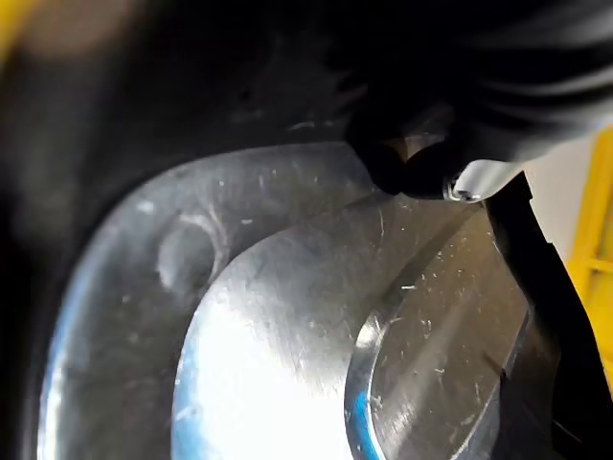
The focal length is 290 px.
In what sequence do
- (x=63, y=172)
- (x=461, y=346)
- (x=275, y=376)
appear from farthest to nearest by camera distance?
1. (x=461, y=346)
2. (x=275, y=376)
3. (x=63, y=172)

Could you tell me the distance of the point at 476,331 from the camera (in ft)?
0.42

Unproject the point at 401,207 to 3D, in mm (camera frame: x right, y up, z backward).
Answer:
(32, 11, -106)

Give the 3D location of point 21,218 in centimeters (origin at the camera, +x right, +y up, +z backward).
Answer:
(-5.5, 0.3, -5.3)

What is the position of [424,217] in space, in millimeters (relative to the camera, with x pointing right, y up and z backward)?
(43, 8, -112)

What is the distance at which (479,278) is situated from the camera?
0.13 meters

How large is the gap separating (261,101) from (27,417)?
8.4cm

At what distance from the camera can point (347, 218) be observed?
0.09 meters

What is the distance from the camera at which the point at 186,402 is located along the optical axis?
6.8 centimetres

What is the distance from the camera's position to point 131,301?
6.6 cm

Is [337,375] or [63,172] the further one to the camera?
[337,375]

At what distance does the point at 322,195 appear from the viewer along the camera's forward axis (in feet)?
0.30

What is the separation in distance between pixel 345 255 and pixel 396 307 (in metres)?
0.03

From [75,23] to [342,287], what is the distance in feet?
0.28

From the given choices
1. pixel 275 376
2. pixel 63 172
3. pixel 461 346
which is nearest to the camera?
pixel 63 172

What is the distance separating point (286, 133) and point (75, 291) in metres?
0.07

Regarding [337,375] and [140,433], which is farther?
[337,375]

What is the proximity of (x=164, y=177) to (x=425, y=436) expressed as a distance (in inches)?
4.86

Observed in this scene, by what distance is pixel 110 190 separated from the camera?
63mm

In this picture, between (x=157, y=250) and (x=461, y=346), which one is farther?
(x=461, y=346)

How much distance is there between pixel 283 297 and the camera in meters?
0.08

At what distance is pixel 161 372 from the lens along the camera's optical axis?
6.8 centimetres
